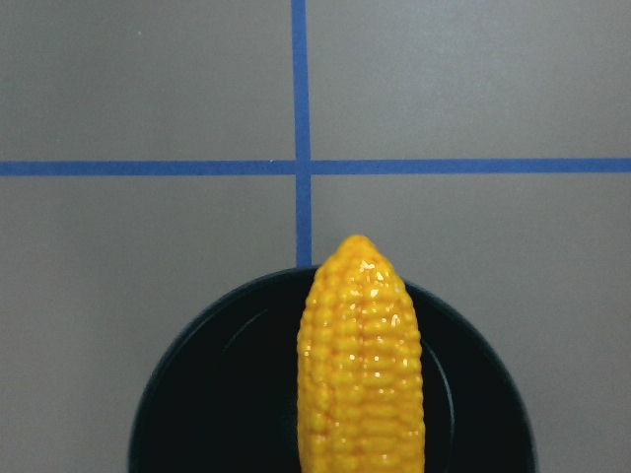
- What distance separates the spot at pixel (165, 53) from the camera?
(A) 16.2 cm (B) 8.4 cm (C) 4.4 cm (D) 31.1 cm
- D
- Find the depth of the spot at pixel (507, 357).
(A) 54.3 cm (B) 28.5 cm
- B
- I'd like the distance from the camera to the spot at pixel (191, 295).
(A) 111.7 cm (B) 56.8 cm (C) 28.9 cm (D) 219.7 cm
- C
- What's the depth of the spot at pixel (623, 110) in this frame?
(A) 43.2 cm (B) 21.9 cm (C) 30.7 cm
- C
